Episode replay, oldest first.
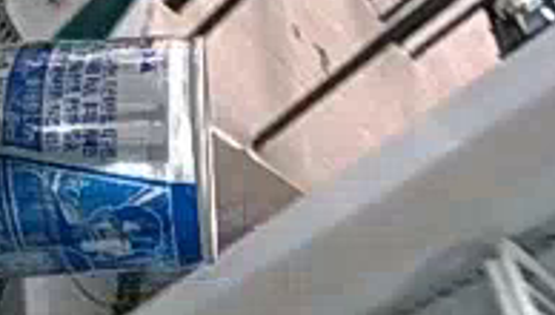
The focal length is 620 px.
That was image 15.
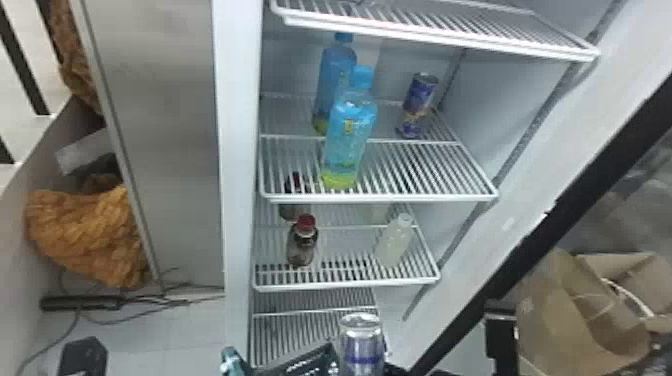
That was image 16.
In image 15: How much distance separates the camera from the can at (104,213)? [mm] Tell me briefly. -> Roughly 120 mm from the viewpoint.
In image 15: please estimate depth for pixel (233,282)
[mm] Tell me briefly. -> The camera is 398 mm from pixel (233,282).
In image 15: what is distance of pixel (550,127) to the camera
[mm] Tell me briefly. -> 315 mm or so.
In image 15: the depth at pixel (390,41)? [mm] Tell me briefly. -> It's roughly 1251 mm from the lens.
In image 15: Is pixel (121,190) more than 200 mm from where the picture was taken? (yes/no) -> no
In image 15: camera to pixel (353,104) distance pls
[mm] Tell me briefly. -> It's roughly 2004 mm from the lens.
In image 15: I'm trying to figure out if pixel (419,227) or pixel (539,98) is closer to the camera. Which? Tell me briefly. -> Pixel (539,98) is closest.
